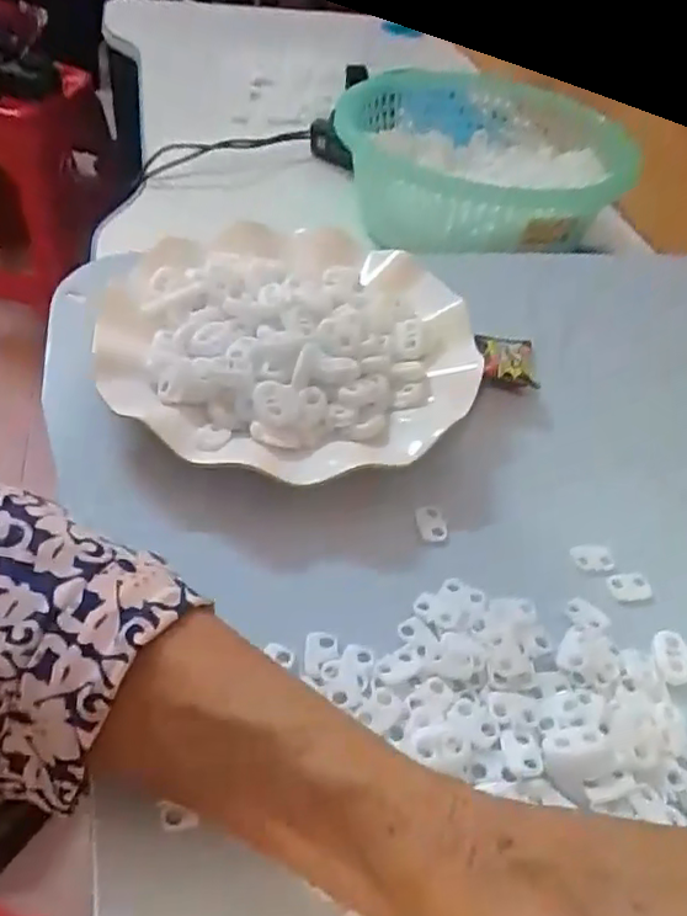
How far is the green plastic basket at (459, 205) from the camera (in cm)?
59.4
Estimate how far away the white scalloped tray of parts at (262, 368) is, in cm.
36.9
